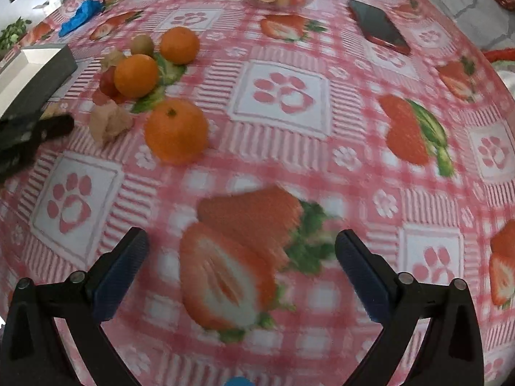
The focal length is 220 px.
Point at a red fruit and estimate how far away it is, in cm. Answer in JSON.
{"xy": [227, 283], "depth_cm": 10.1}
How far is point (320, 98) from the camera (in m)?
0.161
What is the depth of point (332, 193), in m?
0.124
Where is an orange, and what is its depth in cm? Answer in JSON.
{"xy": [176, 126], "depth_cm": 11.2}
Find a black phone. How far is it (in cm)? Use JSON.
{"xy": [376, 24], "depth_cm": 23.3}
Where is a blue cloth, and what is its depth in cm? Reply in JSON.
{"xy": [90, 7], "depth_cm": 26.6}
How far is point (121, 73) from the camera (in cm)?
14.0
